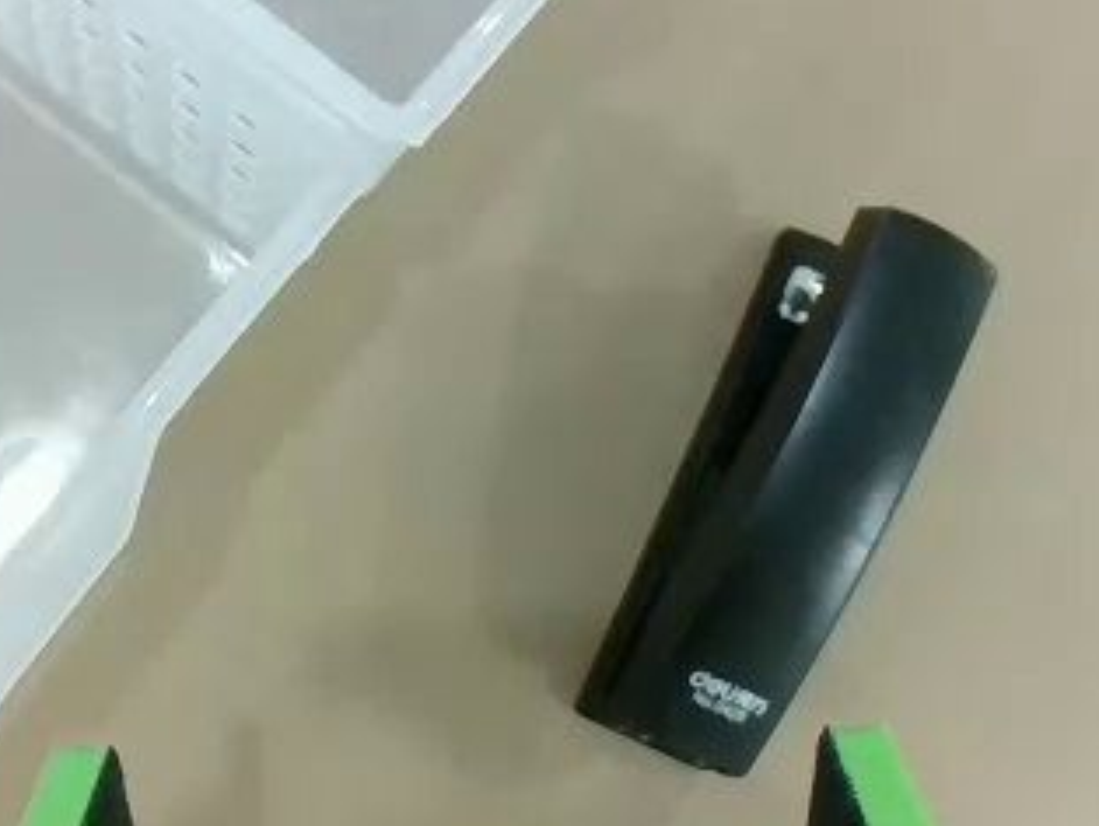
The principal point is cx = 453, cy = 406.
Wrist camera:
Query: camera frame is x forward, y left, z up. where is the black stapler, in inches?
Result: (9.0, -2.5, -0.6)
